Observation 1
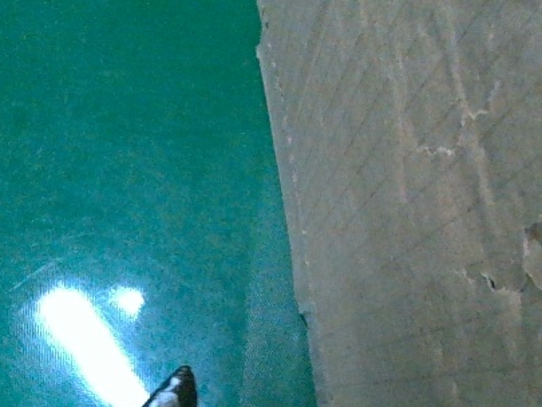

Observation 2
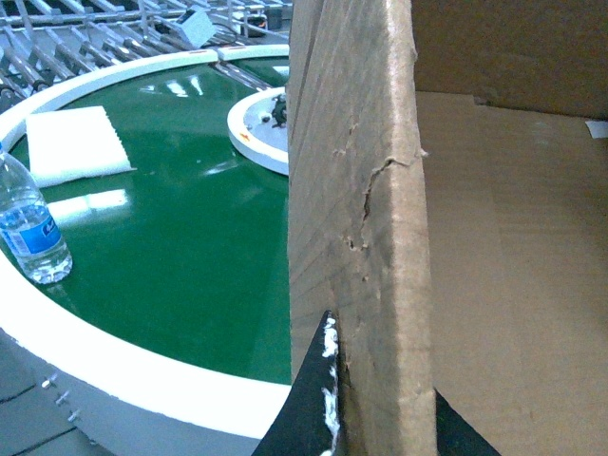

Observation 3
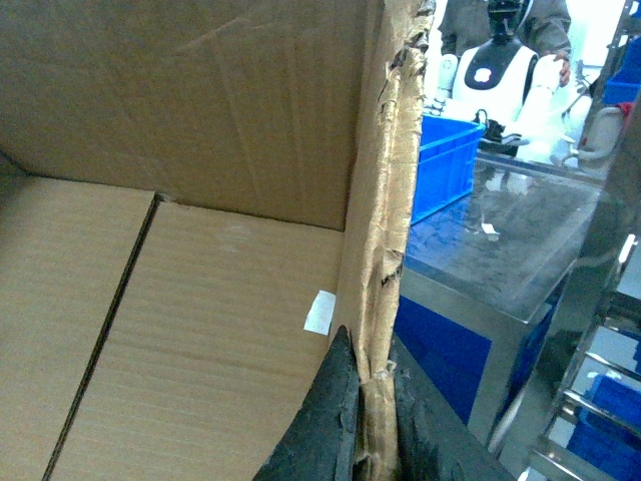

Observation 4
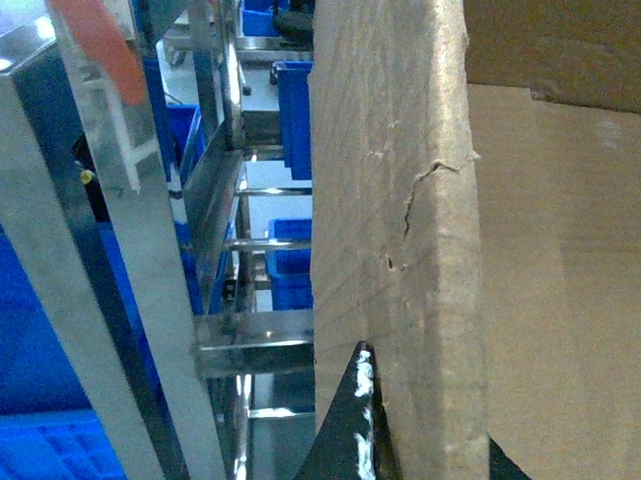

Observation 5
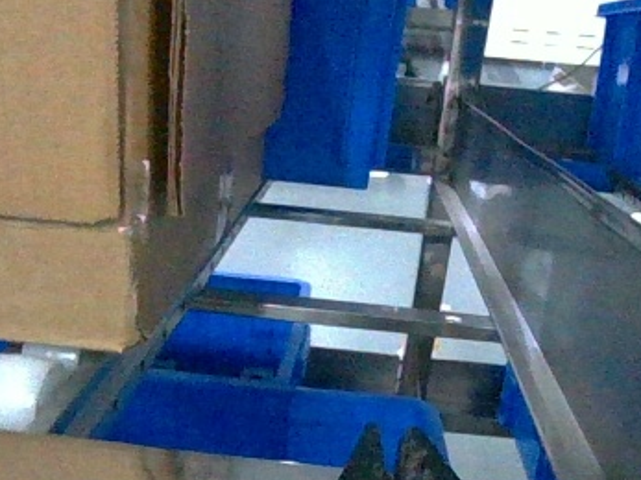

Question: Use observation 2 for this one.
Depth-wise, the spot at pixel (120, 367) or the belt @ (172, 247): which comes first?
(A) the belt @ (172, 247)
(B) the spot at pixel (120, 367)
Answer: (B) the spot at pixel (120, 367)

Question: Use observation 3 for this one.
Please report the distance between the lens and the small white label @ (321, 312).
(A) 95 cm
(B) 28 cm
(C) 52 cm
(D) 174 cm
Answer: (B) 28 cm

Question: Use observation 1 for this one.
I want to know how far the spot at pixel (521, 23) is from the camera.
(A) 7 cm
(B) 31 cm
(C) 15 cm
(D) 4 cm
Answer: (A) 7 cm

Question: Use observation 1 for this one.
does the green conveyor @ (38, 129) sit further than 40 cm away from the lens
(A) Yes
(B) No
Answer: (B) No

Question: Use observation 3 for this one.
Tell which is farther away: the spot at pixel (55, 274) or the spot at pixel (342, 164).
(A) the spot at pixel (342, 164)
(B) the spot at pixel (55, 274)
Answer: (B) the spot at pixel (55, 274)

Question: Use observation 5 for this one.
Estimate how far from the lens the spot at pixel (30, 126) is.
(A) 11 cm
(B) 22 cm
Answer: (B) 22 cm

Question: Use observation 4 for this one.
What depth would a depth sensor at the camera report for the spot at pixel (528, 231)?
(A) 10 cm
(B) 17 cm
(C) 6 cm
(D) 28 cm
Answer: (D) 28 cm

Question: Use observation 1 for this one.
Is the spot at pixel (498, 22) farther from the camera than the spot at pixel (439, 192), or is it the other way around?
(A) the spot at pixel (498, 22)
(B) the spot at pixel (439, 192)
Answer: (B) the spot at pixel (439, 192)

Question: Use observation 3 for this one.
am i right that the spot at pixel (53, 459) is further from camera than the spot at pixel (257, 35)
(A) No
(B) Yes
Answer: (B) Yes

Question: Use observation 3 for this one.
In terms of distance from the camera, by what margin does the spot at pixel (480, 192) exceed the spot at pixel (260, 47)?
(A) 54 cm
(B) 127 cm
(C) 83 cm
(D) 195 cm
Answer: (C) 83 cm

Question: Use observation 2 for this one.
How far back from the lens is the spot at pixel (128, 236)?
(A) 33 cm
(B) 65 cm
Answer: (B) 65 cm

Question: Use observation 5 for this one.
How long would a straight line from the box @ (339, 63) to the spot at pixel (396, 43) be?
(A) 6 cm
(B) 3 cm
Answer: (A) 6 cm

